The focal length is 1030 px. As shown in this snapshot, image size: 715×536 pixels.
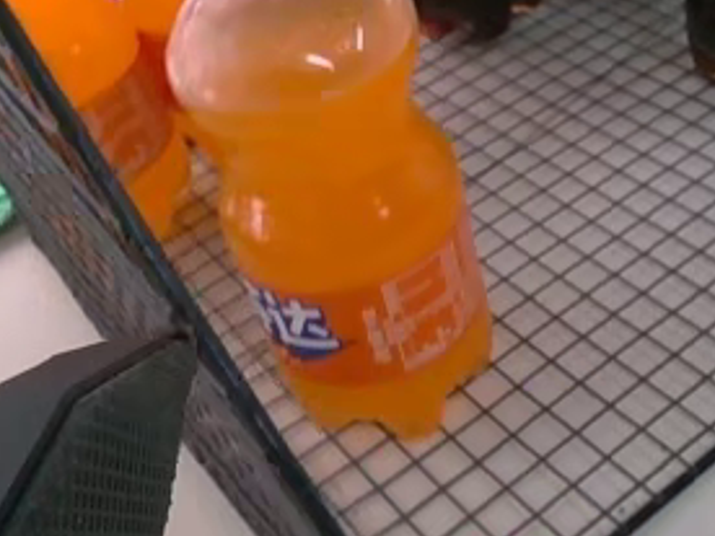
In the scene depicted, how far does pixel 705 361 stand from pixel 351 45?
136 millimetres

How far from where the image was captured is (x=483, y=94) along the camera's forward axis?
1.335ft

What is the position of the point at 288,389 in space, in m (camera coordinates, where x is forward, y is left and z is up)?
(0.317, 0.021, -0.037)

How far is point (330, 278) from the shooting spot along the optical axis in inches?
10.20

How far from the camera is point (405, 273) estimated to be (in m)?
0.26

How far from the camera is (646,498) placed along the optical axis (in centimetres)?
25.7

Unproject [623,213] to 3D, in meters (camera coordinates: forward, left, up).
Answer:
(0.337, -0.089, 0.018)

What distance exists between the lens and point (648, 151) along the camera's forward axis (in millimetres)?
357

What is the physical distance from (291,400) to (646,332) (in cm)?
10.9

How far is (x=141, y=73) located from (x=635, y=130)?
17.9 cm

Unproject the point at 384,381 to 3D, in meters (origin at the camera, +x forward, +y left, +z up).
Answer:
(0.276, -0.008, -0.031)

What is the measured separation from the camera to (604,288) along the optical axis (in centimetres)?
31.4

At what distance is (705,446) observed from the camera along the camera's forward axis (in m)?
0.26

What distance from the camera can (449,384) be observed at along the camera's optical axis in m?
0.28

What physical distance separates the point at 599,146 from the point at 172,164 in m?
0.16

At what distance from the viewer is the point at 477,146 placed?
0.38 m
